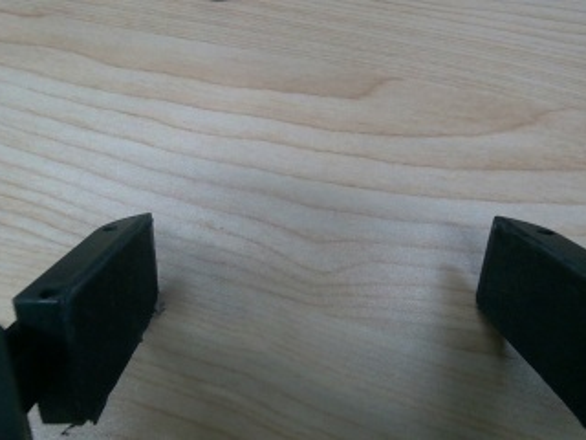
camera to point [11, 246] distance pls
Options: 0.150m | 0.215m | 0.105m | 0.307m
0.105m
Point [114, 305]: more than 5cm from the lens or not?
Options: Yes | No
Yes
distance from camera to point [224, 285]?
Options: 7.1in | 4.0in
4.0in
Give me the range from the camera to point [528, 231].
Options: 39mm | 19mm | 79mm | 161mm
79mm
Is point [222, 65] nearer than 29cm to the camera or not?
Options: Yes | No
Yes
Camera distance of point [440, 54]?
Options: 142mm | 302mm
142mm
